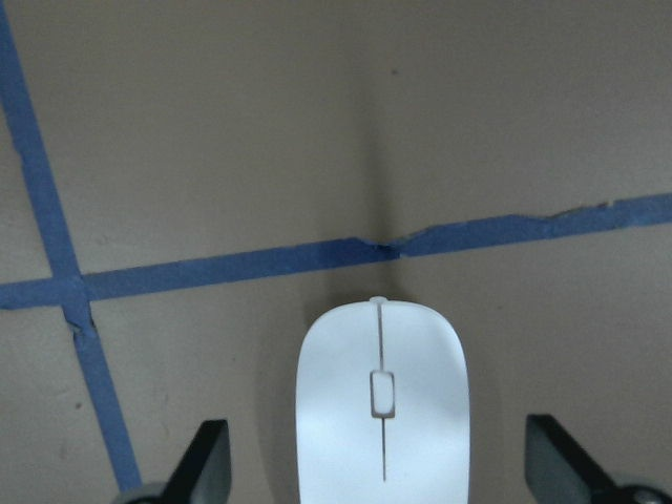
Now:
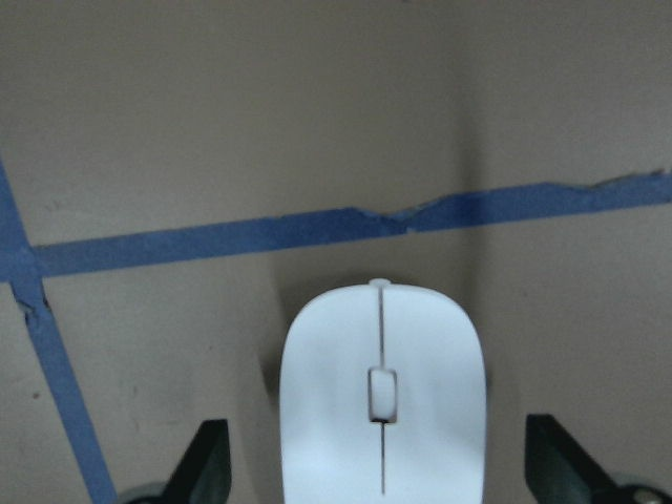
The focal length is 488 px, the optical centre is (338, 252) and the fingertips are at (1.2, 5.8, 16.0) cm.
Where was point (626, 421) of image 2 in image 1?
[592, 416]
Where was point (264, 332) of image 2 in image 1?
[280, 344]
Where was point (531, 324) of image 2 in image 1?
[506, 333]
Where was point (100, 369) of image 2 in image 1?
[136, 380]
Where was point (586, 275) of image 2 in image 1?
[549, 291]
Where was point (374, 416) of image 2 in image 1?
[375, 412]
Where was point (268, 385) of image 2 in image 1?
[284, 391]
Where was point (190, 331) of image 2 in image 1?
[217, 345]
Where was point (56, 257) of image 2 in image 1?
[103, 284]
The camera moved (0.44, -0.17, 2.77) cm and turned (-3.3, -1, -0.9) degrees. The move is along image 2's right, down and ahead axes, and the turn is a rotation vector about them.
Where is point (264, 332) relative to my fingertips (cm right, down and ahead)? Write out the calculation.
Match in image 1: (280, 344)
Lens distortion: small
Without the rotation = (280, 344) rotated by (3.3, 1, 0.9) degrees = (288, 314)
Shift in x = 288 - 264 = 24 px
Pixels from centre = 288 - 338 = -50 px
Depth = (focal length * move right - pixels from centre * move ahead) / shift = (488 * 0.44 - (-50) * 2.77) / 24 = (214.72 - (-138.5)) / 24 = 353.22 / 24 = 14.7 cm
Right of the camera = (x - centre x) * depth / focal length = (264 - 338) * 14.7 / 488 = -2.2 cm
Down from the camera = (y - centre y) * depth / focal length = (332 - 252) * 14.7 / 488 = 2.4 cm
Offset = (right, down, depth) - fingertips = (-2.2, 2.4, 14.7) - (1.2, 5.8, 16.0) = (-3.4, -3.4, -1.3) cm
Between the fingers? no
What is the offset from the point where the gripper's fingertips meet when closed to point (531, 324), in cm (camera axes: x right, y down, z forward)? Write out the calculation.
Match in image 1: (506, 333)
Lens distortion: small
Without the rotation = (506, 333) rotated by (3.3, 1, 0.9) degrees = (513, 307)
Shift in x = 513 - 531 = -18 px
Pixels from centre = 513 - 338 = 175 px
Depth = (focal length * move right - pixels from centre * move ahead) / shift = (488 * 0.44 - 175 * 2.77) / (-18) = (214.72 - 484.75) / (-18) = -270.03 / (-18) = 15.0 cm
Right of the camera = (x - centre x) * depth / focal length = (531 - 338) * 15.0 / 488 = 5.9 cm
Down from the camera = (y - centre y) * depth / focal length = (324 - 252) * 15.0 / 488 = 2.2 cm
Offset = (right, down, depth) - fingertips = (5.9, 2.2, 15.0) - (1.2, 5.8, 16.0) = (4.7, -3.6, -1.0) cm
Between the fingers? no
